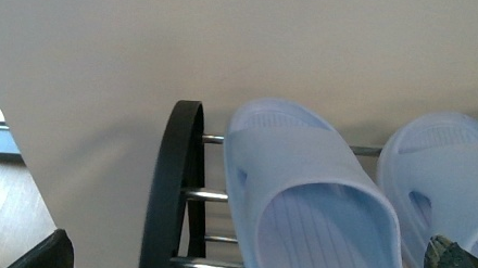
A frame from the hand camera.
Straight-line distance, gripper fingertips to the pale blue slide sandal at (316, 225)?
About 195 mm.
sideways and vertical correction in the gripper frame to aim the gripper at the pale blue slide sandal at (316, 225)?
Right: 64 mm / down: 113 mm.
